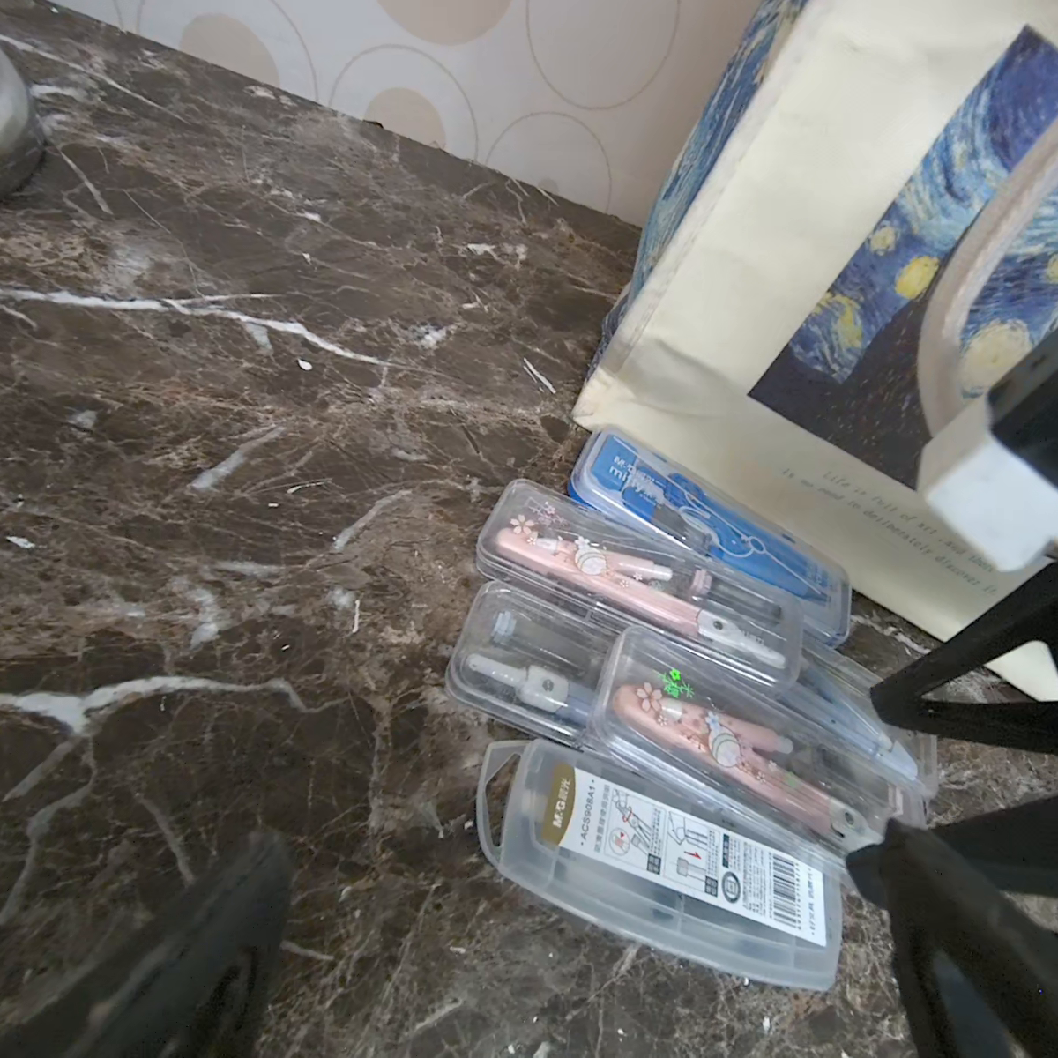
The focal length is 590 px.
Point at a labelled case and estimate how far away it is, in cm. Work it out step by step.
Pixel: (632, 857)
Opposite edges: (478, 793), (840, 940)
Size in pixels = √((840 − 478)² + (940 − 793)²) = 391 px
Physical size ≈ 13.7 cm
Depth = focal length × physical size ÷ size in pixels = 590 × 13.7 ÷ 391 = 20.7 cm
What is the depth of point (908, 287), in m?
0.231
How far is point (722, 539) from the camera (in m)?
0.298
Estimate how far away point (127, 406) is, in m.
0.225
